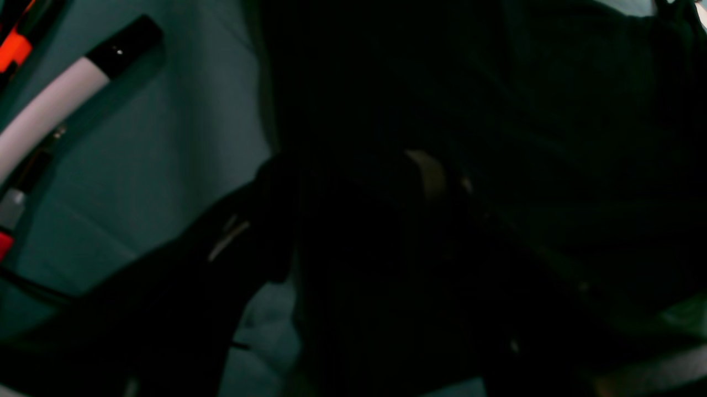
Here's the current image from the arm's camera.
Input: Let me know the depth of point (605, 101).
Output: Approximately 10.7 inches.
Input: What's the distance between point (595, 167) and point (53, 121)?
Output: Approximately 14.4 inches.
Input: depth from camera for point (595, 167)
Output: Approximately 9.8 inches.
Input: Hey, which is nearer the camera, point (221, 175) or point (522, 94)?
Output: Point (221, 175).
Input: distance camera point (53, 121)
Output: Approximately 5.8 inches.
Input: Compute the depth of point (24, 296) in camera coordinates.
Output: Approximately 5.4 inches.
